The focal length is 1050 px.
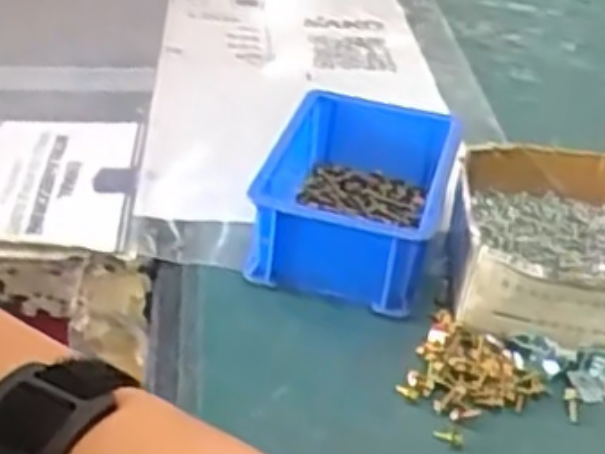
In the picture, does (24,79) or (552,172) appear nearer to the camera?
(552,172)

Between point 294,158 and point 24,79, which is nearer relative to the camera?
point 294,158

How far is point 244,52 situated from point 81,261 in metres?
0.314

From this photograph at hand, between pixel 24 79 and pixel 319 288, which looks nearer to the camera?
pixel 319 288

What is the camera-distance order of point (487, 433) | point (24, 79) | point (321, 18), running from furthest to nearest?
point (321, 18) → point (24, 79) → point (487, 433)

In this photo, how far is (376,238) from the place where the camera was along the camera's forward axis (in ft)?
1.715

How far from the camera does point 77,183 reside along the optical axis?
0.625 meters

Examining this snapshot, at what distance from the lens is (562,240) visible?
1.926 feet

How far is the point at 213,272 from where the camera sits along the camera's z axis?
56.8 cm

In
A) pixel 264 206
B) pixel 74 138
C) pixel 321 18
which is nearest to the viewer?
pixel 264 206

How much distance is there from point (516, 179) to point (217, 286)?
0.185m

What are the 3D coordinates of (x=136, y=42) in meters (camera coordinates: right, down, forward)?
(-0.130, -0.145, 0.817)

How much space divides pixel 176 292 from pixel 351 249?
98mm

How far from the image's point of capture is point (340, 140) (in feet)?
2.125

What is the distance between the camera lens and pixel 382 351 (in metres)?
0.524

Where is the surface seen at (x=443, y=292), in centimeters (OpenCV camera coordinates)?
(7.5, 3.5, 56.4)

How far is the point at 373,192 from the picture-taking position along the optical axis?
2.094 feet

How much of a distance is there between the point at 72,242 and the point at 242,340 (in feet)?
0.394

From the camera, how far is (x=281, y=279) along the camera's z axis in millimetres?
560

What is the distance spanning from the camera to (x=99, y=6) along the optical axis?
2.924 ft

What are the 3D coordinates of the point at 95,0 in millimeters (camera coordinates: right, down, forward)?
(-179, -196, 903)

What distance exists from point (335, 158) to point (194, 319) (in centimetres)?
16.4

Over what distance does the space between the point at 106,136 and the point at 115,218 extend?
103mm
